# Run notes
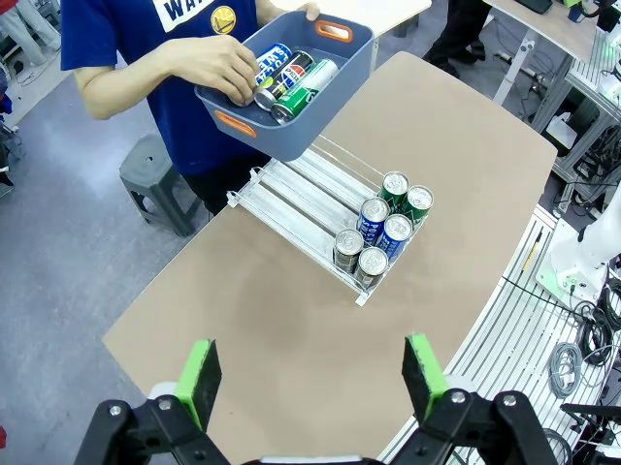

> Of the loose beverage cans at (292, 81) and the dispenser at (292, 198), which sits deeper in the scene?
the dispenser
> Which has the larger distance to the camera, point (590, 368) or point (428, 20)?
point (428, 20)
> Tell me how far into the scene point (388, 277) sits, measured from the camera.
28.3 in
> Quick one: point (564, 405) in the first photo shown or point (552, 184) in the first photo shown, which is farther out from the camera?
point (552, 184) in the first photo shown
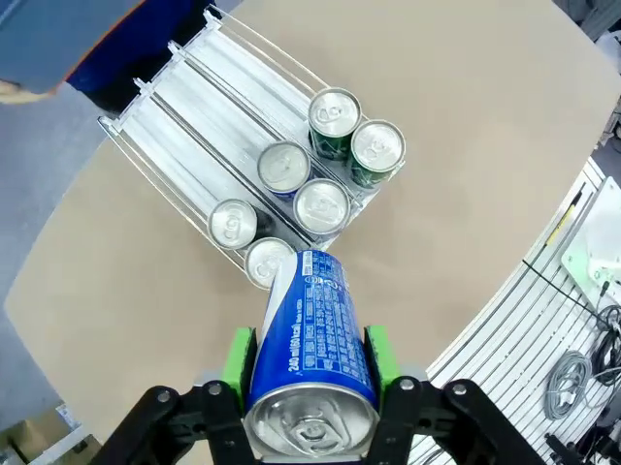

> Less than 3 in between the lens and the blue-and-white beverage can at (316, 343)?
no
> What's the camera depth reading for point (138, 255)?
18.7 in
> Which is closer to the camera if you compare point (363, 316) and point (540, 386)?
point (363, 316)
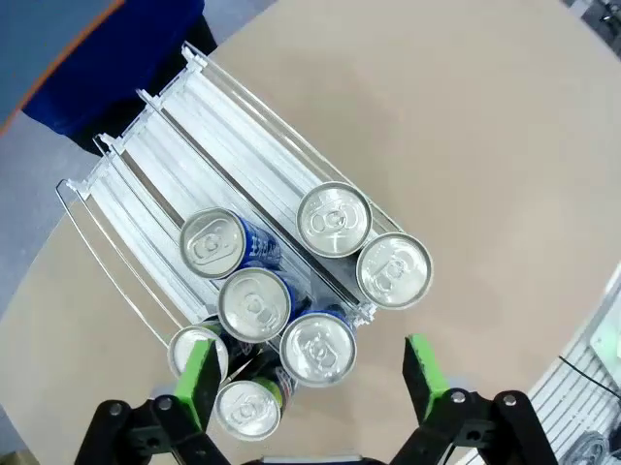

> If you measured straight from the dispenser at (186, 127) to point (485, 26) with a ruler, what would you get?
16.8 in
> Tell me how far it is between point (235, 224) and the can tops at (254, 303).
2.3 in
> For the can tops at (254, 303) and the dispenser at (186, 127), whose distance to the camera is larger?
the dispenser
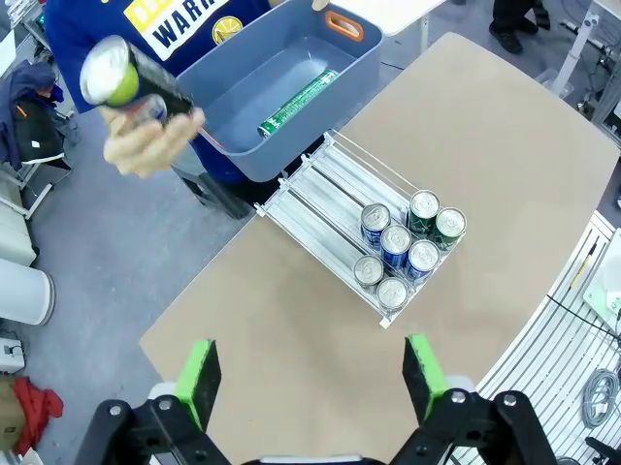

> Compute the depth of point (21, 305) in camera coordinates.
63.1 in
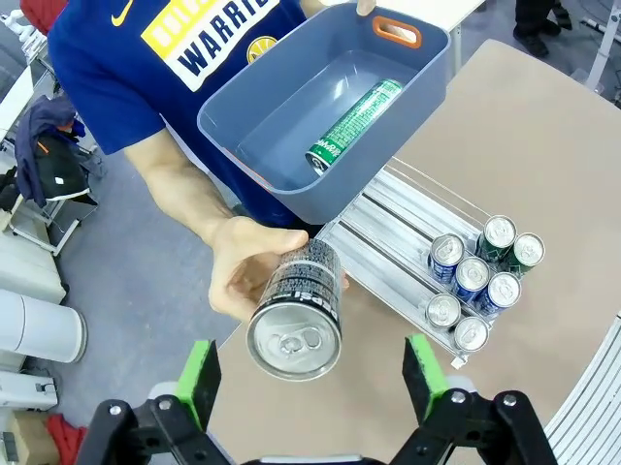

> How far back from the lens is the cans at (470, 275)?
18.5 in
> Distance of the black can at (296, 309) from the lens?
7.2 in
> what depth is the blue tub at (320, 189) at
12.9 in
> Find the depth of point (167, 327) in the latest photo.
70.3 in
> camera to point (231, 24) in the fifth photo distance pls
17.5 in
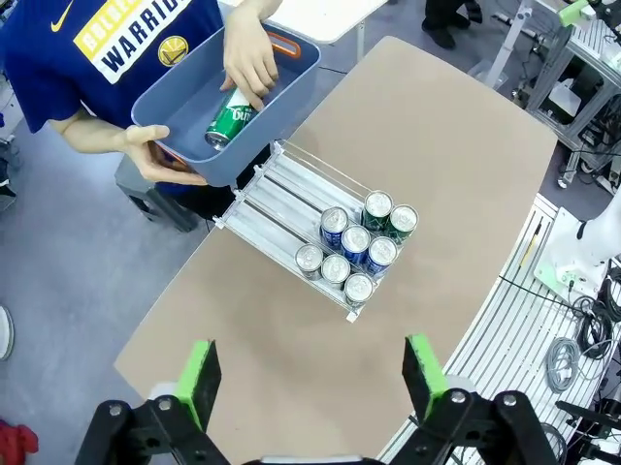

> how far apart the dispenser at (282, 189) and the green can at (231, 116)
12.2 in
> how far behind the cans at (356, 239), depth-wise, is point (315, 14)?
14.7 in
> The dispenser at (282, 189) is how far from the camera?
31.5 in
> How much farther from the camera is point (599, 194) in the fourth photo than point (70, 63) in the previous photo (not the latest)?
10.8 in
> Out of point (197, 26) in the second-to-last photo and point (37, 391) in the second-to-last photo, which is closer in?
point (197, 26) in the second-to-last photo
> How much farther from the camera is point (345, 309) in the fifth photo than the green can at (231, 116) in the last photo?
5.9 in
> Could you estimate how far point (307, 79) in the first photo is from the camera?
20.8 in
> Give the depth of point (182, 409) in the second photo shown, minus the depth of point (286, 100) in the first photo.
-16.2 in
